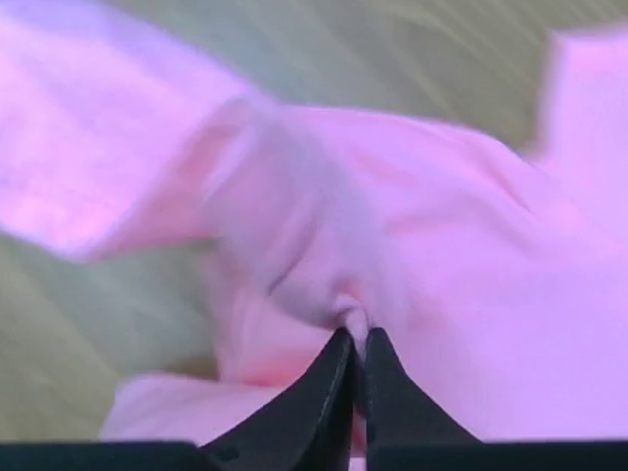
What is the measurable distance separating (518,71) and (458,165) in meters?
0.064

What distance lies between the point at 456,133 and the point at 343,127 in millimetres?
60

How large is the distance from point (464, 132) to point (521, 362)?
0.413 ft

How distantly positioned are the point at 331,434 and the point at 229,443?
0.014 metres

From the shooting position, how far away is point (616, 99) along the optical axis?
1.004 ft

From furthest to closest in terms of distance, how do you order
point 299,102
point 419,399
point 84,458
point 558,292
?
point 299,102 → point 558,292 → point 419,399 → point 84,458

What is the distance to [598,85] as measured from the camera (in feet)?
1.010

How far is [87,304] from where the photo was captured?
1.103 ft

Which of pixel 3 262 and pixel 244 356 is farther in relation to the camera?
pixel 3 262

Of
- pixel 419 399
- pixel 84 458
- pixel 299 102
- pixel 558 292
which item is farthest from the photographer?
pixel 299 102

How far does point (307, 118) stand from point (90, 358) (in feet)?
0.575

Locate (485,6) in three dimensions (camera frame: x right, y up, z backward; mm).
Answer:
(93, 125, -319)

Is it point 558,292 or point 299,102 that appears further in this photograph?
point 299,102

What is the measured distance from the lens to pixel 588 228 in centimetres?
30.1

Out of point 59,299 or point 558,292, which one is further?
point 59,299

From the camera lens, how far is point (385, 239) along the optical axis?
303 mm

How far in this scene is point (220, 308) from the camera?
32.3cm

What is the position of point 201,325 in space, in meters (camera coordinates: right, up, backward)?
(-0.060, -0.049, -0.327)

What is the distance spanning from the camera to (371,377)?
0.353 feet

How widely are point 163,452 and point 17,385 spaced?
347 mm

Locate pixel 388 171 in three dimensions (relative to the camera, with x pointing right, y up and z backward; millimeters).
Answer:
(39, 33, -307)

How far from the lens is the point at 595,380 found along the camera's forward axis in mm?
297

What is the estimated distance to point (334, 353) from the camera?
12.4 cm
